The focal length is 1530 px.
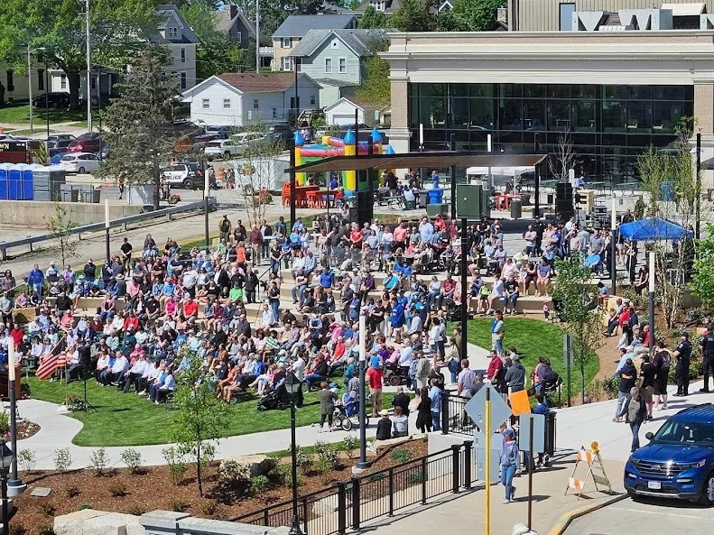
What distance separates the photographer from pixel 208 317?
1667 inches

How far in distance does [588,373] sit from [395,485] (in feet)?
36.4

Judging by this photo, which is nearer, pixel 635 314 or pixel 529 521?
pixel 529 521

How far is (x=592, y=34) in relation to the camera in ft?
238

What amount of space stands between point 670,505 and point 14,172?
5674cm

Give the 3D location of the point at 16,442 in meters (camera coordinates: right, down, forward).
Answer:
(-7.15, 3.68, 32.37)

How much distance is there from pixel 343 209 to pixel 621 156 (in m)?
16.4

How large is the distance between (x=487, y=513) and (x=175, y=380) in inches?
651

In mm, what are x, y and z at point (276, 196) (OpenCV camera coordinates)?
(-3785, -3362, 72390)

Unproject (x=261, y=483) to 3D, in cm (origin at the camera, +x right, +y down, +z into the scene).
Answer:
(-168, 378, 2690)

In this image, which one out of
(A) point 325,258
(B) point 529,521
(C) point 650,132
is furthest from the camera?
(C) point 650,132

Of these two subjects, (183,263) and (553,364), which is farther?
(183,263)

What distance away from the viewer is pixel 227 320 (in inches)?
1615

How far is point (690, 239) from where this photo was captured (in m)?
41.9

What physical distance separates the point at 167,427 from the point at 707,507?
43.8 feet

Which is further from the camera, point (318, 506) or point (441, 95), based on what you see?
point (441, 95)

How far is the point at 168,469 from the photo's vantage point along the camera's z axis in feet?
96.0

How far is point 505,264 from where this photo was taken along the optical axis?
1715 inches

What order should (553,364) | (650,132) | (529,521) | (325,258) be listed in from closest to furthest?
(529,521) → (553,364) → (325,258) → (650,132)

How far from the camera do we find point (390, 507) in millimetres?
24474

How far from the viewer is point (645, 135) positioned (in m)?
71.4

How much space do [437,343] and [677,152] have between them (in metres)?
28.4

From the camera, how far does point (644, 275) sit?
43.6 m
